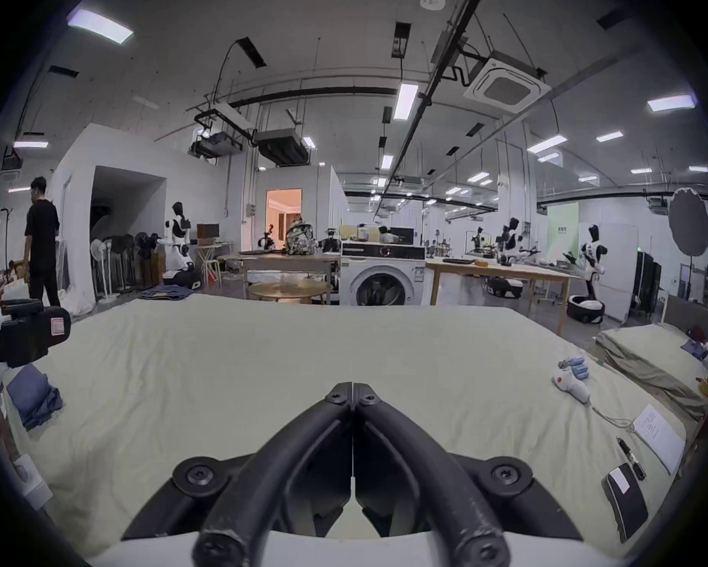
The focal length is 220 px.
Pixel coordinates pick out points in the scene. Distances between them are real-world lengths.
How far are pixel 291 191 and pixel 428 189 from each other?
5291mm

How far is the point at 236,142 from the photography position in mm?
4608

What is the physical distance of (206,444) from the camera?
235mm

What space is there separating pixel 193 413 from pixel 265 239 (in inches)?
142.06

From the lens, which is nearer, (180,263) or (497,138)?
(180,263)

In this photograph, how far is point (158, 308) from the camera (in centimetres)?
71.9

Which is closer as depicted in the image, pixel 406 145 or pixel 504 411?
pixel 504 411

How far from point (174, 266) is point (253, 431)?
531.1 cm

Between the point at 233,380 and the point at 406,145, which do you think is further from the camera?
the point at 406,145

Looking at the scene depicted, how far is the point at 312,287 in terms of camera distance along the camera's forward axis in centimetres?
194.9

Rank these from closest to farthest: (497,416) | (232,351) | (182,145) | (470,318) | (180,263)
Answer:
1. (497,416)
2. (232,351)
3. (470,318)
4. (180,263)
5. (182,145)

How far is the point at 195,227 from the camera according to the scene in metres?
4.589

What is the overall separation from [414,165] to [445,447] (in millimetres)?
10026

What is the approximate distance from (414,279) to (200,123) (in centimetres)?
556.8

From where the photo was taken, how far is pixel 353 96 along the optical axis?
4904 mm

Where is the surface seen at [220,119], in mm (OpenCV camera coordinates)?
(-3324, -4119, 3863)

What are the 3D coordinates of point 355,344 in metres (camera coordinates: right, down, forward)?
(0.004, 0.180, 0.637)

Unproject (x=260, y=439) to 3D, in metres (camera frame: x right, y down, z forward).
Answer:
(-0.150, 0.249, 0.275)

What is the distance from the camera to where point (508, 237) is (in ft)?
11.588

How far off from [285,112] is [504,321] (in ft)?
26.342

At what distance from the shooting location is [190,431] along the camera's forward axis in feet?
0.812

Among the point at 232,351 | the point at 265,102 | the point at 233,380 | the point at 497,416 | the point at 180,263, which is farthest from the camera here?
the point at 265,102

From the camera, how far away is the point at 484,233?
6.010 metres
